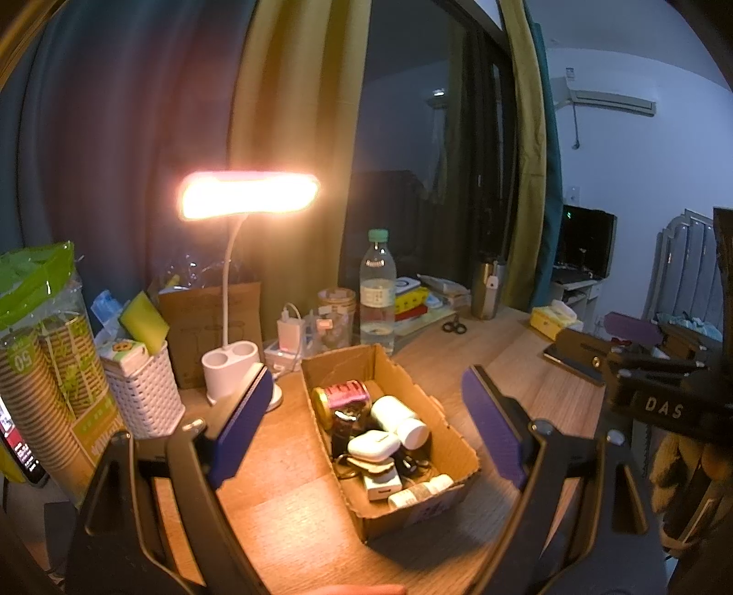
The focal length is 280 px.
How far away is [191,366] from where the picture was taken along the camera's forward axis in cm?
37.7

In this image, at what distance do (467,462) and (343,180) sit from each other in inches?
20.57

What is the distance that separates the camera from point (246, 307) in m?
0.40

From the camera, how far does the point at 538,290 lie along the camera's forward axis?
3.610 feet

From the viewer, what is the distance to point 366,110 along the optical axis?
827 millimetres

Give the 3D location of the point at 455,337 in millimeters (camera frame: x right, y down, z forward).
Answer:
(206, 91, 600)

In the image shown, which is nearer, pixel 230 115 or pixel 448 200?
pixel 230 115

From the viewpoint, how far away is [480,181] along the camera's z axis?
3.736 ft

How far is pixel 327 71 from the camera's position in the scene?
1.428 feet

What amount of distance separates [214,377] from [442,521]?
335mm

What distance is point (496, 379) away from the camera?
1.462 feet

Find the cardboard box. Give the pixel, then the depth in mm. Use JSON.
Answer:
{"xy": [389, 435], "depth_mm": 277}

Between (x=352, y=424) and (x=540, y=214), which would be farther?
(x=540, y=214)

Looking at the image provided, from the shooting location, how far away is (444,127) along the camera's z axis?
120.9cm

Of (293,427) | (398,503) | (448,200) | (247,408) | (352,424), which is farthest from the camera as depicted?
(448,200)

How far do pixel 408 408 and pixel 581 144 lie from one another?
2369mm

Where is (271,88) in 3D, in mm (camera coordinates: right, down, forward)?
(-170, -386, 396)

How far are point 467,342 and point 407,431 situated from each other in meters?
0.35
